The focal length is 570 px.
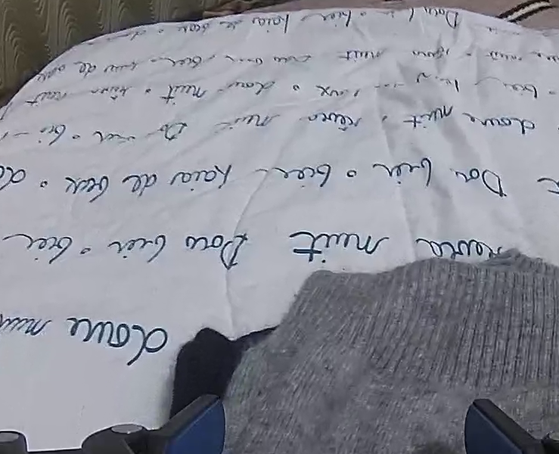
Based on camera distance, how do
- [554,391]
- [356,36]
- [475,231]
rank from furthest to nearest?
1. [356,36]
2. [475,231]
3. [554,391]

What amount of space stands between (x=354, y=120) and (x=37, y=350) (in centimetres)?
24.9

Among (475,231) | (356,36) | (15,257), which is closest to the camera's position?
(475,231)

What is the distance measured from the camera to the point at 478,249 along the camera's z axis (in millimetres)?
259

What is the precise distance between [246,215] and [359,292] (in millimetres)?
97

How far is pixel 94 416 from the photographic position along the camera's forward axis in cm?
20.4

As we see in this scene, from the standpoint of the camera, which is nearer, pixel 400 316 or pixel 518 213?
pixel 400 316

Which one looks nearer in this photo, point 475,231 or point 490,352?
point 490,352

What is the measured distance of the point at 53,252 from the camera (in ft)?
0.978

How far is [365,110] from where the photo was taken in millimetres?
388

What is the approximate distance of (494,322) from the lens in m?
0.209

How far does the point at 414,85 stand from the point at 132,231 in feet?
0.776

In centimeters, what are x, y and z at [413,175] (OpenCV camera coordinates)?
(7.6, -3.0, 31.4)

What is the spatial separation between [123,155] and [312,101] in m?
0.142

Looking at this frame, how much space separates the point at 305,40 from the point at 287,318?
0.357m

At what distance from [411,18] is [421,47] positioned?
0.050m

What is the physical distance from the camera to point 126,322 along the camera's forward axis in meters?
0.244

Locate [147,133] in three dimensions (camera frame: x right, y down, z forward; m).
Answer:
(-0.097, -0.069, 0.404)

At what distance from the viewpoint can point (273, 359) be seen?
191mm

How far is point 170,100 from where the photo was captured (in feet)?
1.450

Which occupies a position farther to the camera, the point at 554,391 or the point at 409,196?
the point at 409,196

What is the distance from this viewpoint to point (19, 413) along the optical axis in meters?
0.207

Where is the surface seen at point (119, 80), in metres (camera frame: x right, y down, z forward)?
(-0.147, -0.133, 0.487)
